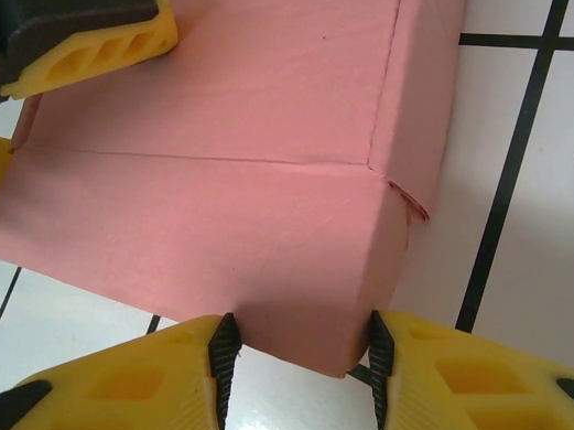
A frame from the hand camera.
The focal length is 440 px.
Input: Would the gripper have to move left or right to meet the pink paper box at pixel [245, 171]?
Output: left
Input: The pink paper box at pixel [245, 171]: still ahead of the fingertips after they advance 6 centimeters in the direction they face? Answer yes or no.
Output: no
Input: What's the image-vertical offset of the pink paper box at pixel [245, 171] from the gripper's line in the wrist camera? Answer in centimetres. Leave out the unit. Positive means up.
Output: 2.7
